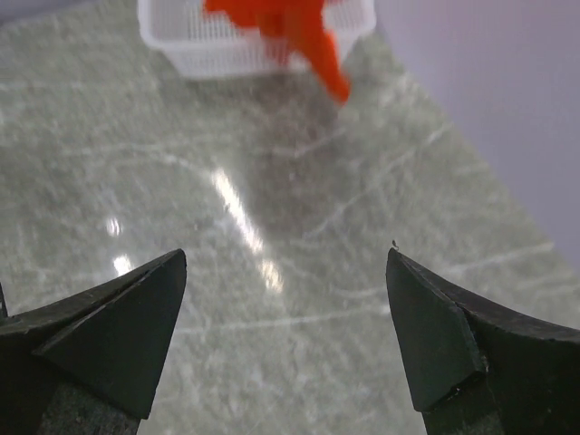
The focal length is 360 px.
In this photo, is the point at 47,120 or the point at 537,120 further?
the point at 47,120

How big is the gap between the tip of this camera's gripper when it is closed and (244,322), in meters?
0.333

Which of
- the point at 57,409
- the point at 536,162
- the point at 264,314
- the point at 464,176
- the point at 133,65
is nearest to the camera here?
the point at 57,409

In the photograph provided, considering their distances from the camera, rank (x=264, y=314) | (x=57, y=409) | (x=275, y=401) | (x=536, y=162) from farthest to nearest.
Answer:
1. (x=536, y=162)
2. (x=264, y=314)
3. (x=275, y=401)
4. (x=57, y=409)

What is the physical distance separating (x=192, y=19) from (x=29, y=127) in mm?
329

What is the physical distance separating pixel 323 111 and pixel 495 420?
0.564 metres

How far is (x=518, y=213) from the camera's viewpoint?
536mm

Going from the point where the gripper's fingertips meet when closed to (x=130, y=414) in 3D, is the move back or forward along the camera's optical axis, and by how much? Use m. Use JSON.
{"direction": "back", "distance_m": 0.048}

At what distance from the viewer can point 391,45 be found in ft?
2.154

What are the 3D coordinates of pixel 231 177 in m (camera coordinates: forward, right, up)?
(0.536, -0.098, 0.058)

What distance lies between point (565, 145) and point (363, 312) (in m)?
0.332

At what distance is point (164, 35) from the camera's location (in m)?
0.541

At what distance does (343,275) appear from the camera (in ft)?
1.592

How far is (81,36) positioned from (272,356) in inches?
25.24

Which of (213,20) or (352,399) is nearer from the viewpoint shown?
(352,399)

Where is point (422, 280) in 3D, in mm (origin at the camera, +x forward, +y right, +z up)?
(109, 38, -20)

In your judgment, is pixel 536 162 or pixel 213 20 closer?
pixel 536 162

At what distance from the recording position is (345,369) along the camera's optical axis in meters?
0.439

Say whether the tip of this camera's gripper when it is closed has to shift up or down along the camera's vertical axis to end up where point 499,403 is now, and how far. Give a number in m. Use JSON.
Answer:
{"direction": "down", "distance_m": 0.017}

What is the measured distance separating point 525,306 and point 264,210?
1.257 feet

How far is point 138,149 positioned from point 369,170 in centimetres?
35.8

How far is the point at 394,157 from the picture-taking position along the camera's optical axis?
0.564 m

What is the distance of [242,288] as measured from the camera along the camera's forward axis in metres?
0.472

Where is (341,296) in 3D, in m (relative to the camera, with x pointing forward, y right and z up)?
(0.474, 0.059, -0.108)

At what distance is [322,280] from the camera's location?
481 mm

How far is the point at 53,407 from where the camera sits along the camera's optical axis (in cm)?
7.2

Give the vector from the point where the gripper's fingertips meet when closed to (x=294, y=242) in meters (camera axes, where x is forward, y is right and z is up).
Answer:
(0.351, 0.001, -0.019)
